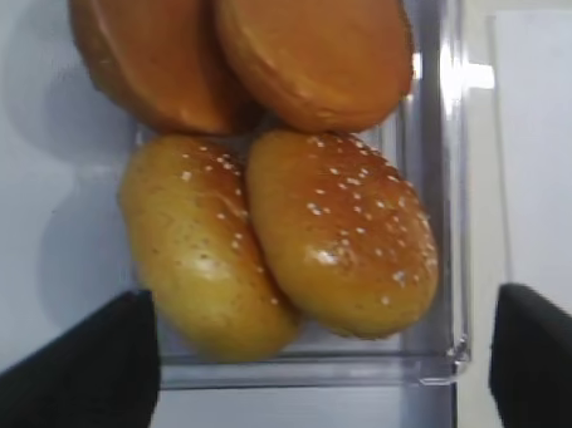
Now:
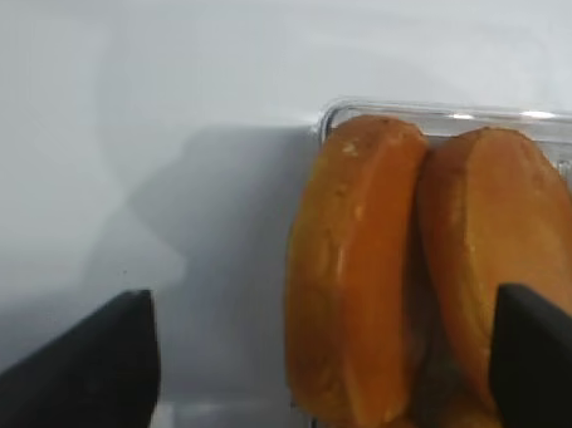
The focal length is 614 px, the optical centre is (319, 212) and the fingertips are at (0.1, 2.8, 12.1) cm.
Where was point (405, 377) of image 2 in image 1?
[215, 102]
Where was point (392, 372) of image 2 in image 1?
[186, 80]
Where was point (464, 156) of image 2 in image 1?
out of view
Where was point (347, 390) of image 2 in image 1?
[113, 51]
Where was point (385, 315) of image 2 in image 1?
[170, 24]
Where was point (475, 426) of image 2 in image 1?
[268, 135]
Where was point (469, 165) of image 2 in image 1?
out of view
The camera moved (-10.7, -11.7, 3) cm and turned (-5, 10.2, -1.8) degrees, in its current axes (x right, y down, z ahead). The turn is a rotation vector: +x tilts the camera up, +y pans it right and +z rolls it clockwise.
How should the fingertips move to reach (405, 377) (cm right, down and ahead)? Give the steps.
Match in image 1: (215, 102)
Lens distortion: small
Without the rotation = (215, 102) rotated by (5, -10.2, 1.8) degrees = (99, 34)
Parallax in y = 34 - 377 = -343 px
Pixels from centre = 34 - 212 = -178 px
Depth = (focal length × move down - pixels from centre × move ahead) / parallax = (614 × (-11.7) - (-178) × 3) / (-343) = (-7183.8 - (-534)) / (-343) = -6649.8 / (-343) = 19.4 cm
Right of the camera = (x - centre x) × depth / focal length = (405 - 319) × 19.4 / 614 = 2.7 cm
Down from the camera = (y - centre y) × depth / focal length = (377 - 212) × 19.4 / 614 = 5.2 cm
From the fingertips = (right, down, depth) - fingertips = (2.7, 5.2, 19.4) - (0.1, 2.8, 12.1) = (2.6, 2.4, 7.3) cm
Between the fingers? no
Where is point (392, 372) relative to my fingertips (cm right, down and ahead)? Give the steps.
Match in image 1: (186, 80)
Lens distortion: small
Without the rotation = (186, 80) rotated by (5, -10.2, 1.8) degrees = (66, 7)
Parallax in y = 7 - 372 = -365 px
Pixels from centre = 7 - 212 = -205 px
Depth = (focal length × move down - pixels from centre × move ahead) / parallax = (614 × (-11.7) - (-205) × 3) / (-365) = (-7183.8 - (-615)) / (-365) = -6568.8 / (-365) = 18.0 cm
Right of the camera = (x - centre x) × depth / focal length = (392 - 319) × 18.0 / 614 = 2.1 cm
Down from the camera = (y - centre y) × depth / focal length = (372 - 212) × 18.0 / 614 = 4.7 cm
From the fingertips = (right, down, depth) - fingertips = (2.1, 4.7, 18.0) - (0.1, 2.8, 12.1) = (2.0, 1.9, 5.9) cm
Between the fingers? no
